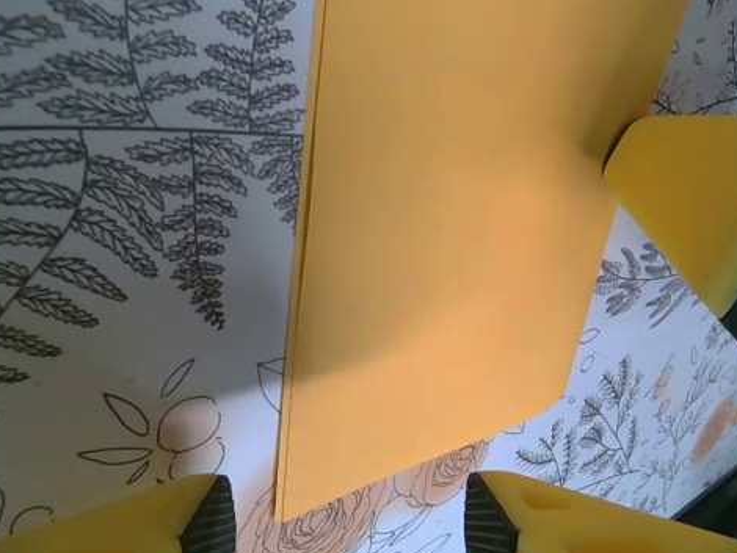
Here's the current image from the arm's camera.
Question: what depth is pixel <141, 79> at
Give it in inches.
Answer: 2.7 inches

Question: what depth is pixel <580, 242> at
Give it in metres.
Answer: 0.149 metres

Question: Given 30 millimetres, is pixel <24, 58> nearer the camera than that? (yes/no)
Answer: no

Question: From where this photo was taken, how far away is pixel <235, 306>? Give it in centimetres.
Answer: 9.0 centimetres

